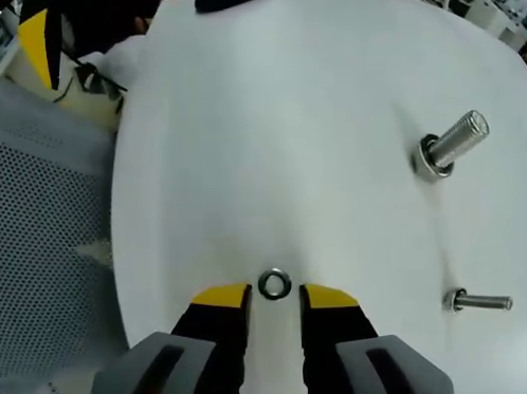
Could you tell me the width of the small silver metal washer, in inches?
roughly 0.8 inches
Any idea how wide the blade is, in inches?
not visible
Estimate depth: the large threaded steel bolt. (in inches)
roughly 4.2 inches
